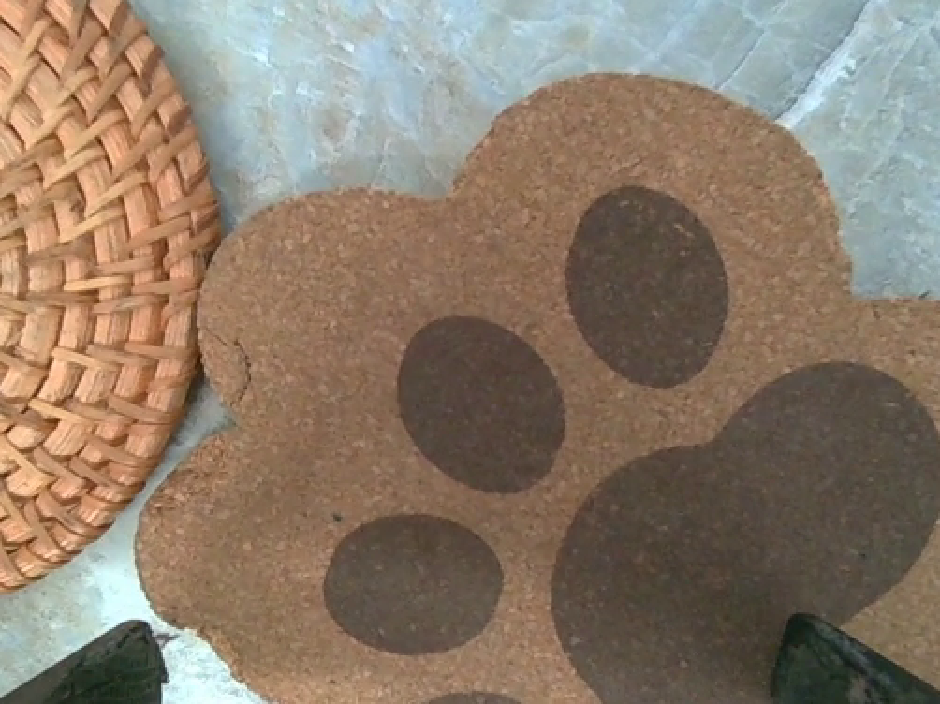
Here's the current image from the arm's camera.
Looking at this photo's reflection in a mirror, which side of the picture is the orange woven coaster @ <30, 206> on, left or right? right
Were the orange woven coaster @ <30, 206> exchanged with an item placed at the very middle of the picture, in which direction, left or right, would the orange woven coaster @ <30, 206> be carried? right
